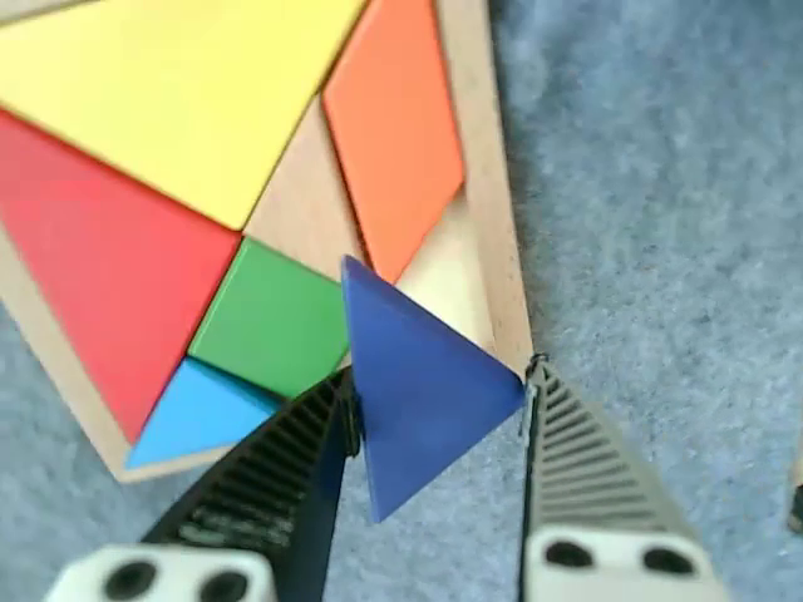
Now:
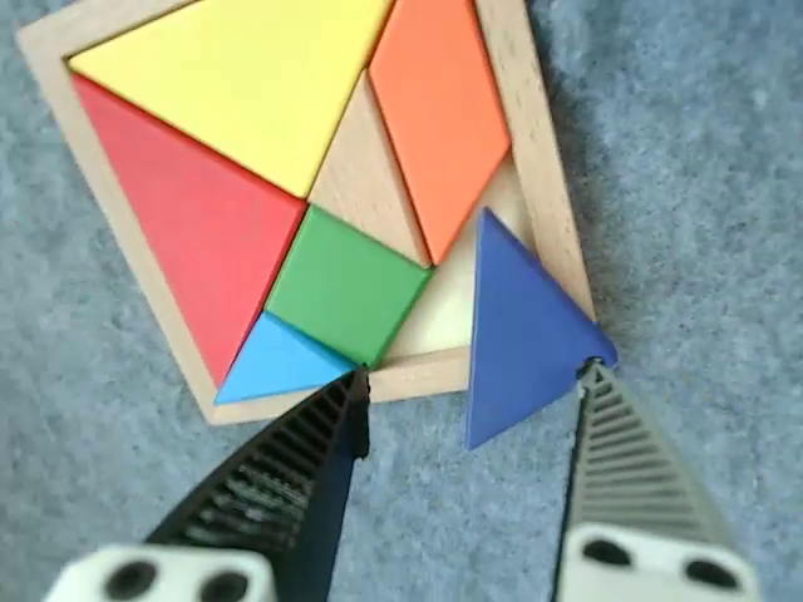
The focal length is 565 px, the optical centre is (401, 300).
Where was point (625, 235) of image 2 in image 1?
[555, 257]
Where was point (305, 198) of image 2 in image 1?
[240, 231]
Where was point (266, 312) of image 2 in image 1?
[190, 358]
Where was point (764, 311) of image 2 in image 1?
[664, 318]
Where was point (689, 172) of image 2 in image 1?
[614, 201]
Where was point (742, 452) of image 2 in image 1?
[639, 434]
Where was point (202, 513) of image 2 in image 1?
on the gripper
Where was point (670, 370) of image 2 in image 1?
[586, 373]
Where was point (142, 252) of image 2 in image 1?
[21, 293]
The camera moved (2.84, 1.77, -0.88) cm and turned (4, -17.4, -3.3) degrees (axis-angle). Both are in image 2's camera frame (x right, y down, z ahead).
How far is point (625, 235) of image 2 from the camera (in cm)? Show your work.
Same point in image 1: (555, 257)
Lens distortion: small
Corrected for the turn = (555, 257) rotated by (-4, 17.4, 3.3) degrees = (764, 309)
Parallax in x = 764 - 625 = 139 px
Pixels from centre = 764 - 401 = 363 px
Depth = (focal length * move right - pixels from centre * move ahead) / parallax = (565 * 2.84 - 363 * (-0.88)) / 139 = (1604.6 - (-319.44)) / 139 = 1924.04 / 139 = 13.8 cm
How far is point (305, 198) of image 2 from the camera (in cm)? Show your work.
Same point in image 1: (240, 231)
Lens distortion: small
Corrected for the turn = (240, 231) rotated by (-4, 17.4, 3.3) degrees = (419, 269)
Parallax in x = 419 - 305 = 114 px
Pixels from centre = 419 - 401 = 18 px
Depth = (focal length * move right - pixels from centre * move ahead) / parallax = (565 * 2.84 - 18 * (-0.88)) / 114 = (1604.6 - (-15.84)) / 114 = 1620.44 / 114 = 14.2 cm
